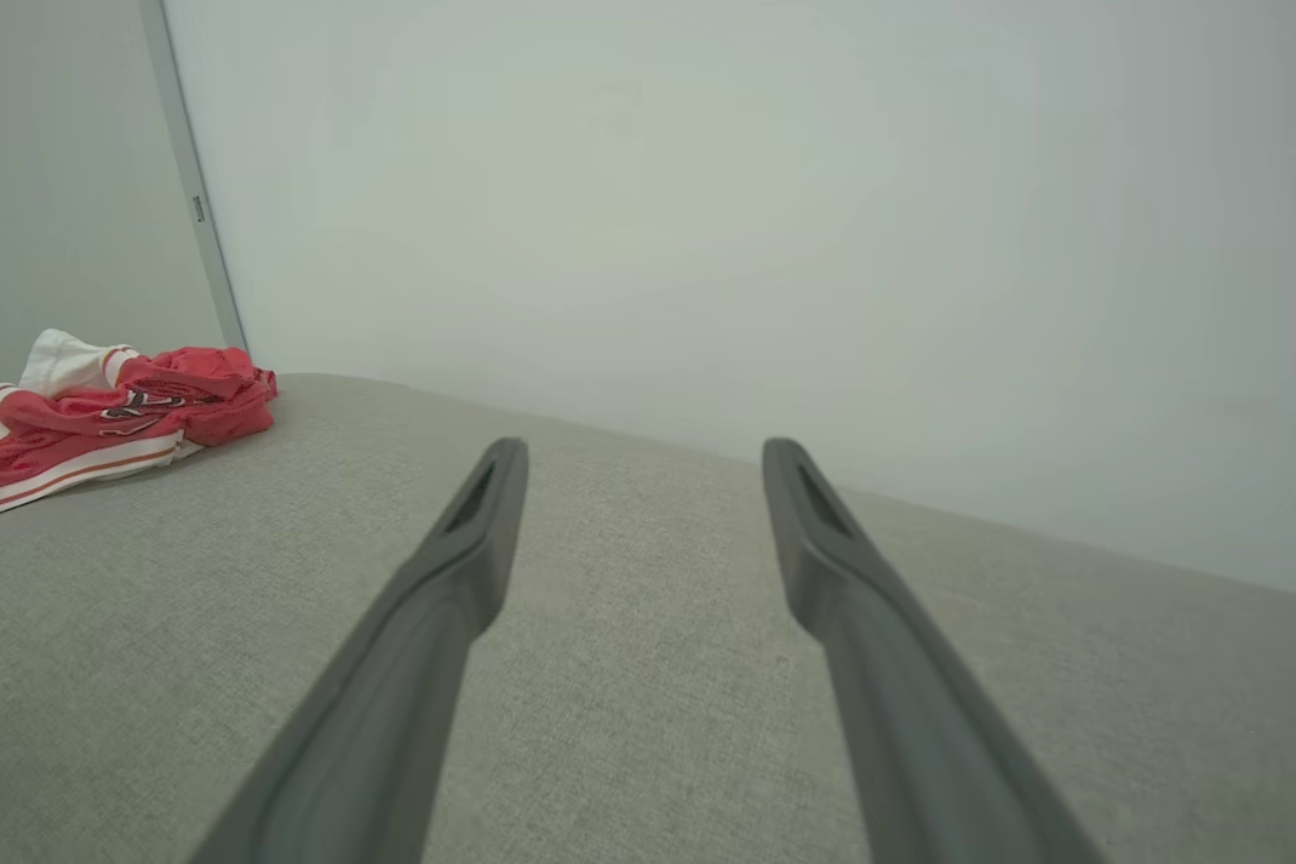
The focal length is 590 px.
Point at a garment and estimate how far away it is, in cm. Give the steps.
Position in the image: (97, 422)
Edge pixels: (62, 333), (105, 479)
Size in the image = √((105 - 62)² + (479 - 333)²) = 152 px
Real size ≈ 10.5 cm
Depth = focal length · real size / size in the image = 590 · 10.5 / 152 = 40.8 cm
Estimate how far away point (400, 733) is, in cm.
6.3
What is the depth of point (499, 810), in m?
0.21
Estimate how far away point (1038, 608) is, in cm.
30.6
